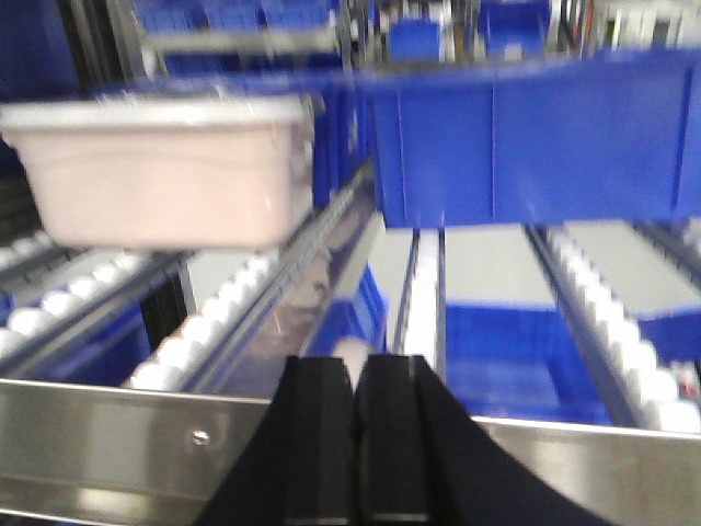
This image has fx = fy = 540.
In this photo, of the point at (381,115) and the point at (351,172), the more distant one is the point at (351,172).
Between the point at (254,467) and the point at (625,495), the object deeper in the scene is the point at (625,495).
In the real scene, the point at (342,483) and the point at (625,495) are separated by 229 millimetres, point to point.
